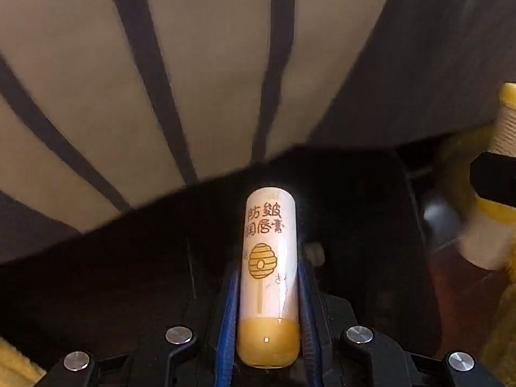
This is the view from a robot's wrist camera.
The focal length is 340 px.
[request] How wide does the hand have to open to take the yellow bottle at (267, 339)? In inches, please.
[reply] 0.7 inches
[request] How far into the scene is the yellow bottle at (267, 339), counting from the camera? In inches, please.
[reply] 3.7 inches
